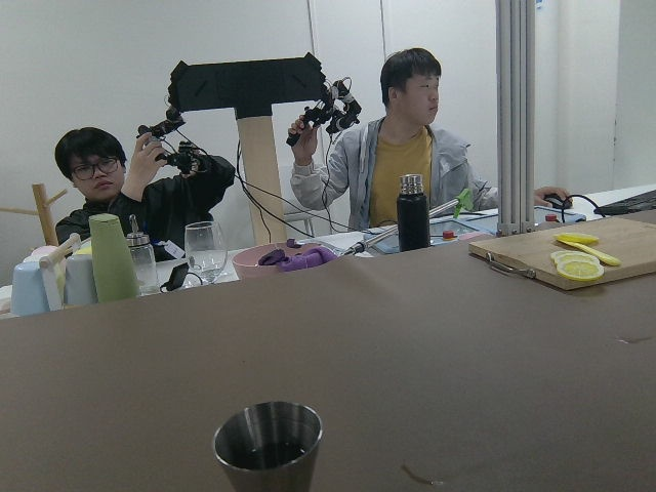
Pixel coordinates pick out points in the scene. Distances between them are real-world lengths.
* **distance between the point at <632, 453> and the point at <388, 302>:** 0.4 m
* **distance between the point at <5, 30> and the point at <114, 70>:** 0.5 m
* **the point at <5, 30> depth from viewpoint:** 2.2 m
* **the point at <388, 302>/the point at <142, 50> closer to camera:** the point at <388, 302>
